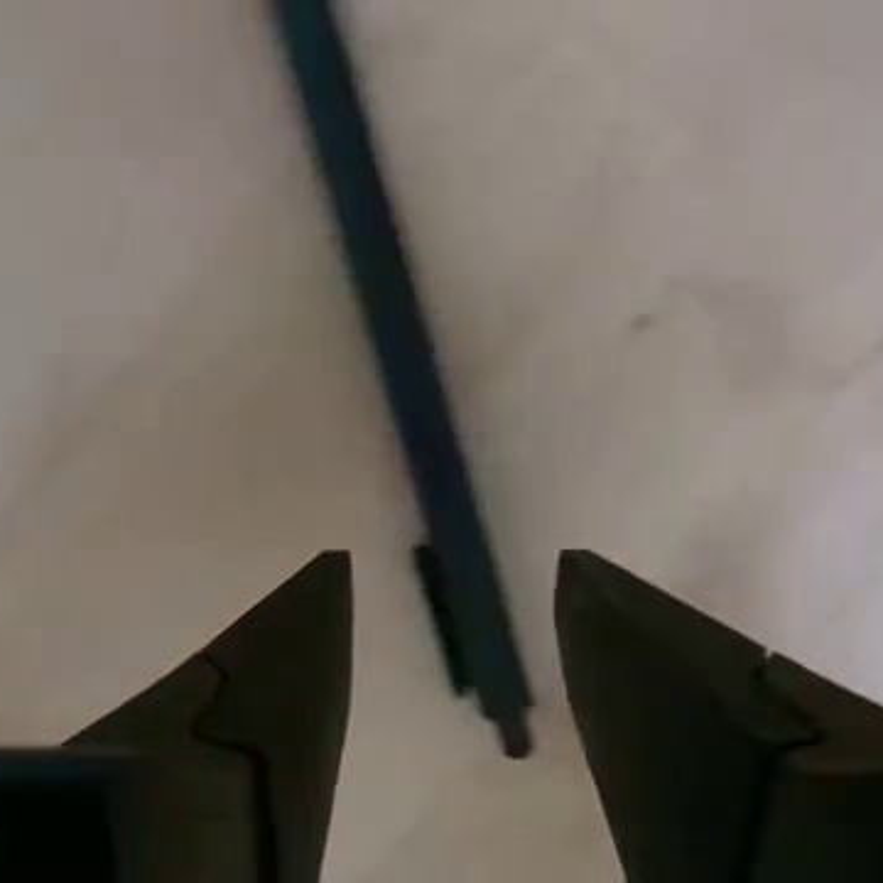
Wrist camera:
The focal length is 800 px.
Point to the black pen, then give the depth in m. Not visible? Then just say "NOT_FOUND". Answer: <393, 344>, 0.138 m
